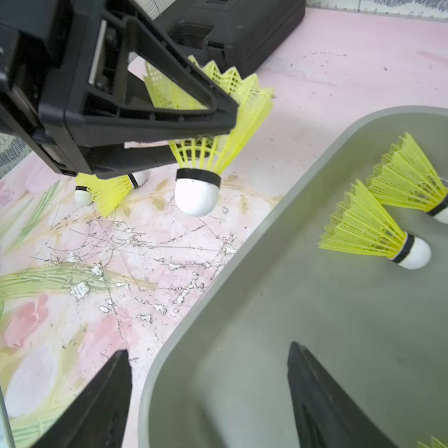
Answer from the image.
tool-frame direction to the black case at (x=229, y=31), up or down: up
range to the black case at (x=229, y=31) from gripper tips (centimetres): 41.8
